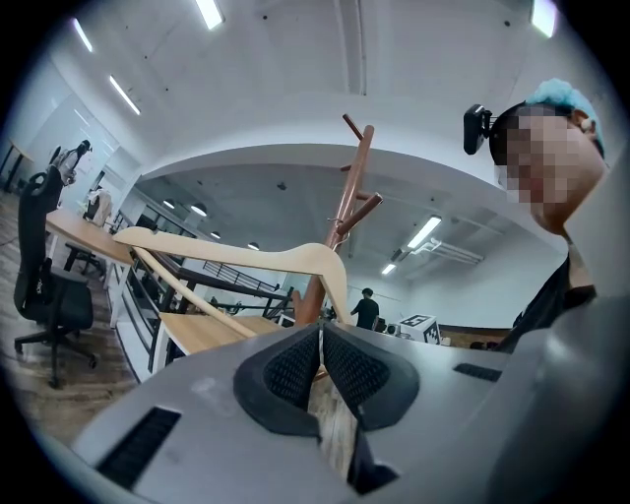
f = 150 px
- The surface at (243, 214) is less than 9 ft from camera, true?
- No.
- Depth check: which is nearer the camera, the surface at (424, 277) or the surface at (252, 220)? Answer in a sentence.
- Comparing how far the surface at (424, 277) and the surface at (252, 220) are from the camera, the nearer is the surface at (424, 277).
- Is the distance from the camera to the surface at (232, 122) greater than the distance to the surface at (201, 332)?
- Yes.
